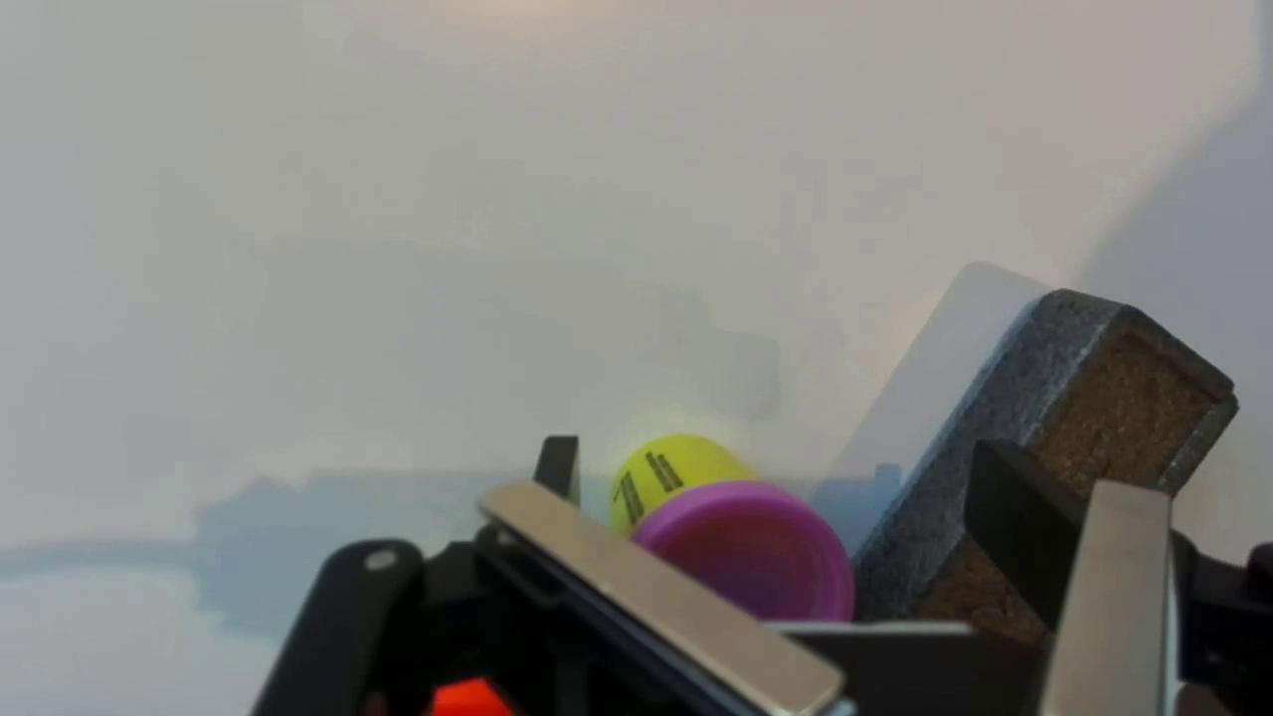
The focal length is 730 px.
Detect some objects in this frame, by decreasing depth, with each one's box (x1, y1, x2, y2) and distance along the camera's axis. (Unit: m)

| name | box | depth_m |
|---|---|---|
| gray and brown block | [855, 290, 1238, 643] | 0.177 |
| yellow and purple container | [610, 435, 854, 622] | 0.149 |

